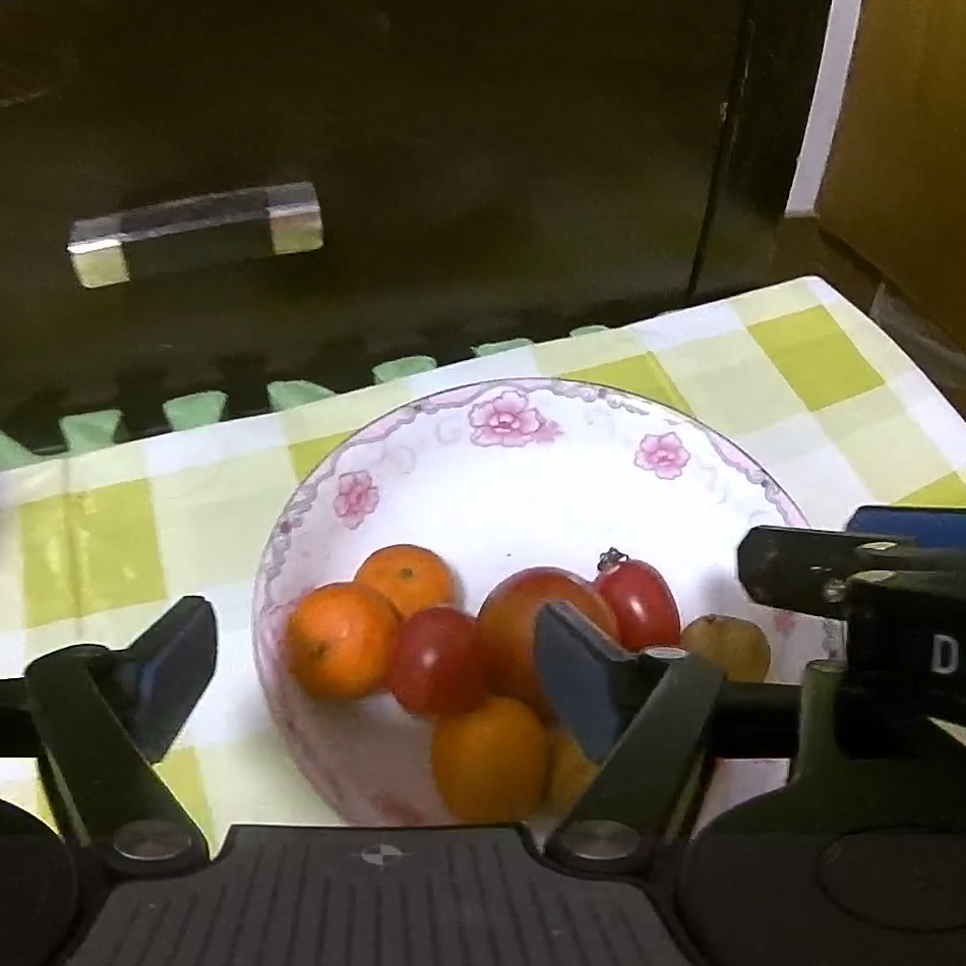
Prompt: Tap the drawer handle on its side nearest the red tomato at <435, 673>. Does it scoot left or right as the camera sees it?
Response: Left

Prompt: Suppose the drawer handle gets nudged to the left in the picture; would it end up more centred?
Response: No

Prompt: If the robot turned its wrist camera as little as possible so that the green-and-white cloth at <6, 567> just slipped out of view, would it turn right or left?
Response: Right

